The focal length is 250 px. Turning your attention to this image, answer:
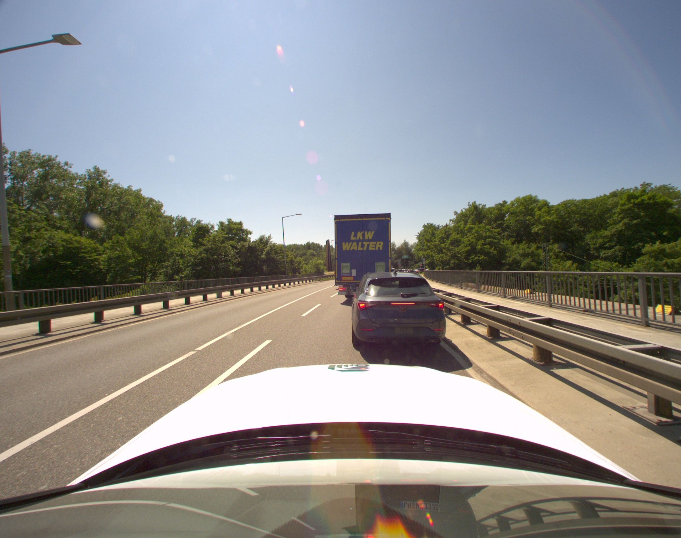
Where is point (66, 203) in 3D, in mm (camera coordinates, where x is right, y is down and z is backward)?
(-45987, -10406, -42017)

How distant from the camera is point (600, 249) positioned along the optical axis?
162 ft

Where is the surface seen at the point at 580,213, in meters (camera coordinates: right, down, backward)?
(51.68, -11.68, -56.05)

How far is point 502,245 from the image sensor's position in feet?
161

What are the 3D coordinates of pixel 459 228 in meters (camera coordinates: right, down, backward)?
(22.29, -7.62, -49.85)

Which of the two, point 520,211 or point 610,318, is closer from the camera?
point 610,318

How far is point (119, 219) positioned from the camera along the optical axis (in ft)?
167

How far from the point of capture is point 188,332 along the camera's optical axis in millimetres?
6559

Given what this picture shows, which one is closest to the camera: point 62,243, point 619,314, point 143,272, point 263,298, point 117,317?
point 619,314

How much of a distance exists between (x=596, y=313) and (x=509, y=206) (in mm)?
64071

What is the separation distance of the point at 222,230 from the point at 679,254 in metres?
58.5

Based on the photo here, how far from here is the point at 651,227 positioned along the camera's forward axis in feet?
156

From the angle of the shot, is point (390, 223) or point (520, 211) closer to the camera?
point (390, 223)

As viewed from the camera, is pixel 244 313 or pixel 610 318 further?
pixel 244 313

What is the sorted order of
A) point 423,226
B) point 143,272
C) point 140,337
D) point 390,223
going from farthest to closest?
1. point 423,226
2. point 143,272
3. point 390,223
4. point 140,337

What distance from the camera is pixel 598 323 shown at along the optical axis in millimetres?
5158

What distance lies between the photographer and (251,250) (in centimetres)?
3127

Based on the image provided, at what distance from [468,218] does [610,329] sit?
63.1m

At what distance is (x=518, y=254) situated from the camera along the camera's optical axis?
44463 millimetres

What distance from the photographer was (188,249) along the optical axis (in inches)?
1138

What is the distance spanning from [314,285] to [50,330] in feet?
69.2

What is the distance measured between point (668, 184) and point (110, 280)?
10422 cm

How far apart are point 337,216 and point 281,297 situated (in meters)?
6.00
